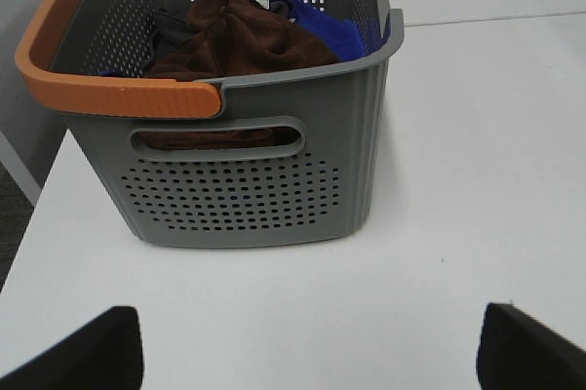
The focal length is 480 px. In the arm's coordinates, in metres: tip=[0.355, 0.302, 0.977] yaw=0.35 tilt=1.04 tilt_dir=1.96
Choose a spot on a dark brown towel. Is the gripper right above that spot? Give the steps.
Dark brown towel: pixel (239, 45)
Going straight down, the gripper lands: below the image
Offset right in the image: about -0.067 m
Offset up in the image: about 0.332 m
Image right, in the arm's axes = (cos(yaw), sin(yaw)) = (cos(0.35), sin(0.35)) = (0.939, 0.343)
Image up, in the arm's axes = (-sin(yaw), cos(yaw)) = (-0.343, 0.939)
Move = offset right * image right + offset up * image up = -0.067 * (0.939, 0.343) + 0.332 * (-0.343, 0.939) = (-0.177, 0.289) m
Goal = tip + move = (0.355, 0.302) + (-0.177, 0.289) = (0.178, 0.591) m
Length of the move = sqrt((-0.177)^2 + 0.289^2) = 0.339 m
Lined up (within 0.02 m)? 0.339 >= 0.02, so no
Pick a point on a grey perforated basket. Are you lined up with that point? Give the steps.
Grey perforated basket: pixel (245, 184)
Going straight down, the gripper lands: below the image
Offset right in the image: about -0.055 m
Offset up in the image: about 0.198 m
Image right, in the arm's axes = (cos(yaw), sin(yaw)) = (cos(0.35), sin(0.35)) = (0.939, 0.343)
Image up, in the arm's axes = (-sin(yaw), cos(yaw)) = (-0.343, 0.939)
Move = offset right * image right + offset up * image up = -0.055 * (0.939, 0.343) + 0.198 * (-0.343, 0.939) = (-0.120, 0.167) m
Goal = tip + move = (0.355, 0.302) + (-0.120, 0.167) = (0.235, 0.469) m
Length of the move = sqrt((-0.120)^2 + 0.167^2) = 0.206 m
Lined up (within 0.02 m)? 0.206 >= 0.02, so no
